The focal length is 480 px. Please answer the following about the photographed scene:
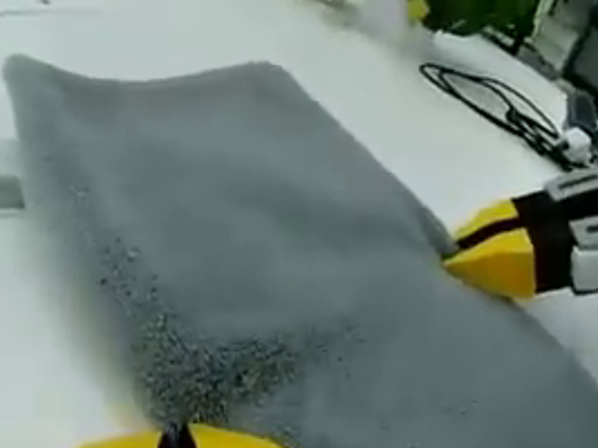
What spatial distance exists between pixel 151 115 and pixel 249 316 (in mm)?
116

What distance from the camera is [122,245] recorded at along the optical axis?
145mm

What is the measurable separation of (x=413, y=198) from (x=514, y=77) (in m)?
0.963

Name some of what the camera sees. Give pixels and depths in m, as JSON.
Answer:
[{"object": "grey towel", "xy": [256, 254], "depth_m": 0.170}]

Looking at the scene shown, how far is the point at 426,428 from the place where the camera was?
0.145 metres

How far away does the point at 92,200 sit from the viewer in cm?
15.2

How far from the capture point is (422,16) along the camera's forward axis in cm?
63.2

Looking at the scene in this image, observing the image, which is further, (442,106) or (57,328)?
(442,106)

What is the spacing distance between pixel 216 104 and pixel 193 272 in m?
0.123

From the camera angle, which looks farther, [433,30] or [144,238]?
[433,30]

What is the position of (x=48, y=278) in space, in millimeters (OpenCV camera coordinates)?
(-85, 19, 146)

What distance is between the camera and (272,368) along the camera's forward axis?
0.446 ft

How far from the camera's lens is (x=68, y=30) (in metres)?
0.314

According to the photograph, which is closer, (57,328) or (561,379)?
(57,328)

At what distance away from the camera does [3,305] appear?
0.427 ft

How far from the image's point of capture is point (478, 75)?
79.7 centimetres

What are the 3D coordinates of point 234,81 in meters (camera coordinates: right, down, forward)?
(-0.036, -0.083, 0.268)

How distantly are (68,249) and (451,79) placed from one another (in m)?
0.638
